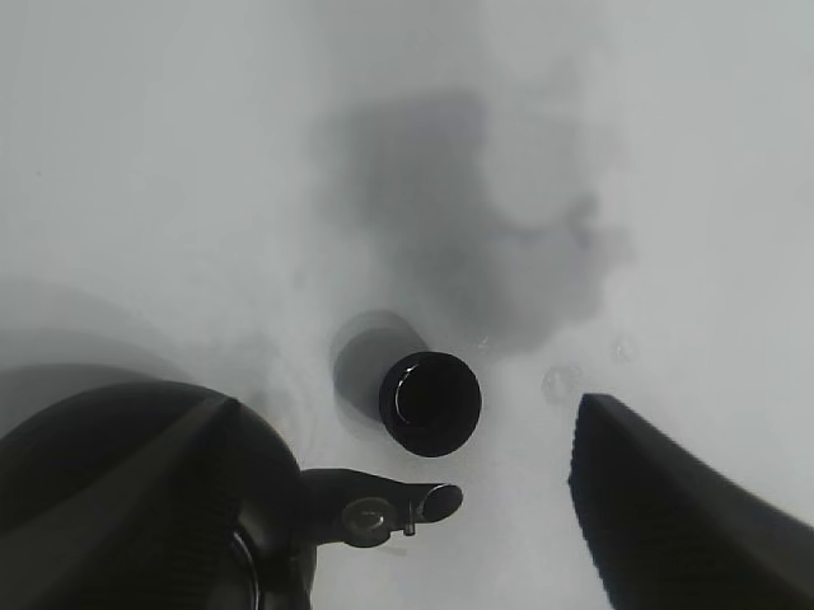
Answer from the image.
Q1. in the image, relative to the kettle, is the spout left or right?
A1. right

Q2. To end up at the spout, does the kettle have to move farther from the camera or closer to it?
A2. farther

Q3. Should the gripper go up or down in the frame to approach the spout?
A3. down

